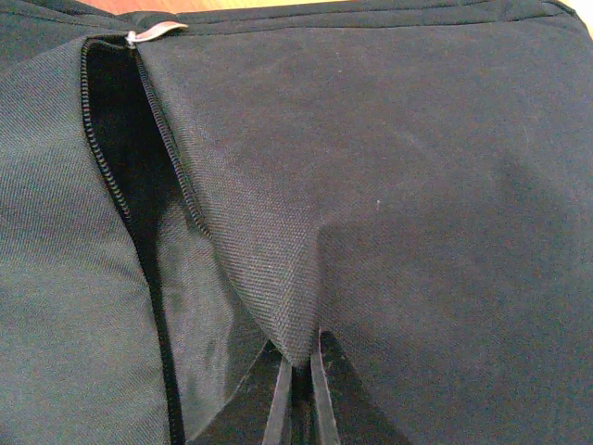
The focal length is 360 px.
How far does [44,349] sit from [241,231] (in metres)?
0.089

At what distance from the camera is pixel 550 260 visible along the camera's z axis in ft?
0.646

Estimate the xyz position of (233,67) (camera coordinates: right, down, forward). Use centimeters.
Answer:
(-2.9, -7.1, 16.5)

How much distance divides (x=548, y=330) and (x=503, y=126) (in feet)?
0.378

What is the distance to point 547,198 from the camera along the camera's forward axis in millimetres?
205

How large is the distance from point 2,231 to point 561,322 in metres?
0.250

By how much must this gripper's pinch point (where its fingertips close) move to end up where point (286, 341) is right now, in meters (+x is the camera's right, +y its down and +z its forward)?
(-0.003, -0.007, -0.014)

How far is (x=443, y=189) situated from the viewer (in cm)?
18.4

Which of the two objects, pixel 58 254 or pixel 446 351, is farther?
pixel 446 351

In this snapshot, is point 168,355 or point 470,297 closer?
point 168,355

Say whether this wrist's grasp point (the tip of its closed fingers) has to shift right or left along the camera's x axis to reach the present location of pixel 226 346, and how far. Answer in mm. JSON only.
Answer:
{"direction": "left", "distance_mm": 27}

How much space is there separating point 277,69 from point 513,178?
0.469 ft

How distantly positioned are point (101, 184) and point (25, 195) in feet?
0.075

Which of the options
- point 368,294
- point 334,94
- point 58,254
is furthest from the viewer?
point 334,94

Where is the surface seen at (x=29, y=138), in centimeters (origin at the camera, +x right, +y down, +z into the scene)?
(-8.4, -2.6, 11.3)

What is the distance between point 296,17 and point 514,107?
0.141m

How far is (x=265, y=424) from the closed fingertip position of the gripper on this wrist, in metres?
0.040

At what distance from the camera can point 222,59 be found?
0.547ft

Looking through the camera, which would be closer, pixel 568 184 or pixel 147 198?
pixel 147 198

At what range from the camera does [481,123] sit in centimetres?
20.8

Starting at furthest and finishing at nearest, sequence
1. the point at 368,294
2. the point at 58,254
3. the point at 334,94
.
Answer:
the point at 334,94, the point at 368,294, the point at 58,254

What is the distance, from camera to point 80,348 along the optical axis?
0.127m

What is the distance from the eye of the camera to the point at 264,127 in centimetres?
14.8

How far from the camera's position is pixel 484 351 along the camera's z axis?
0.561 ft

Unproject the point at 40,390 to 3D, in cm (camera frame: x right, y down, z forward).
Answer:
(-8.7, 5.7, 12.2)

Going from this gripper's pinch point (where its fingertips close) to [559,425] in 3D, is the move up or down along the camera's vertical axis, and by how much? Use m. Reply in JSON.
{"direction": "down", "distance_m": 0.064}

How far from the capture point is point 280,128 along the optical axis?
155 millimetres
